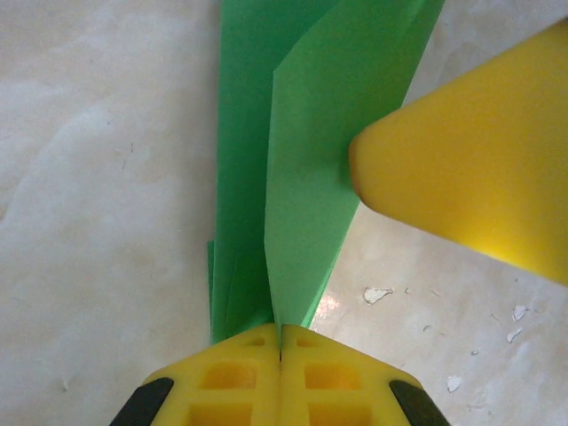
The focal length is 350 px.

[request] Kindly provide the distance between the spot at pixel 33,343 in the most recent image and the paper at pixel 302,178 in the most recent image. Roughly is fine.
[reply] roughly 72 millimeters
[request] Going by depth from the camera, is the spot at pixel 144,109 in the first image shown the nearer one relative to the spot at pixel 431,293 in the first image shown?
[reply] Yes
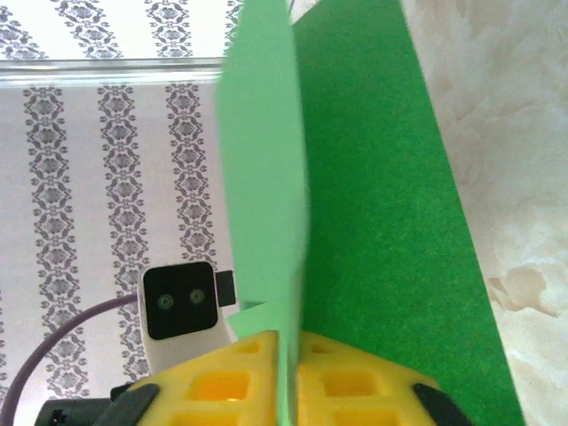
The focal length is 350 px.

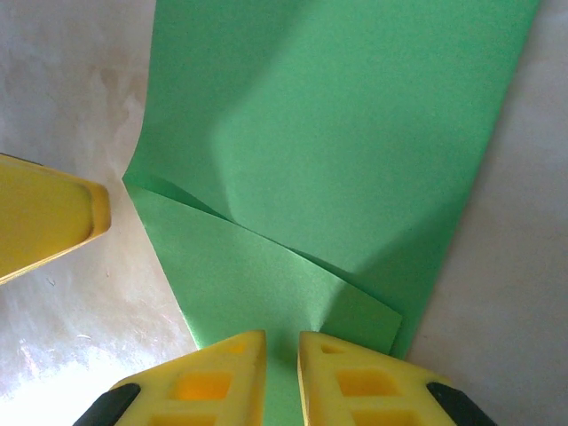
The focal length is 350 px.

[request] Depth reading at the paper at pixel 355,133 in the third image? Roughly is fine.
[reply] 79 millimeters or so.
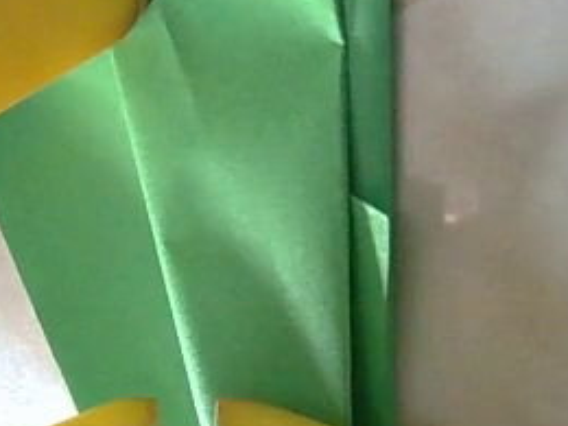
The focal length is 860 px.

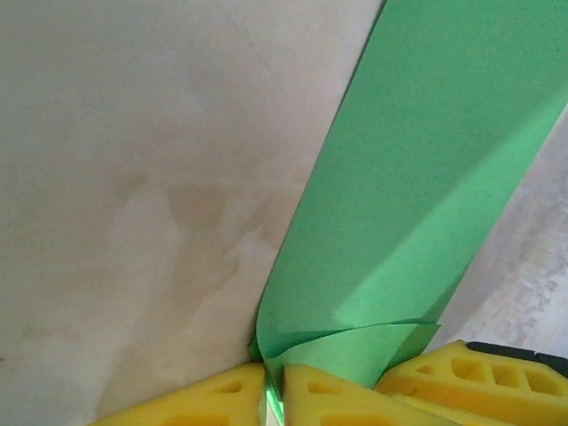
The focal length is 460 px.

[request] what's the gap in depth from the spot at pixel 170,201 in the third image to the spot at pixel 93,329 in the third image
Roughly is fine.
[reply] Roughly 39 millimeters farther from the camera.
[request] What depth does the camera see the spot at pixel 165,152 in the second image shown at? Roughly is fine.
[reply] Around 735 millimeters.
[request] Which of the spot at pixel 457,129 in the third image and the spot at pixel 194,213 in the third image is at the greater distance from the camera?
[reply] The spot at pixel 194,213 in the third image is the more distant one.
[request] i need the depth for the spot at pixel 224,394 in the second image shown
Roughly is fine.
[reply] Its depth is about 72 millimeters.
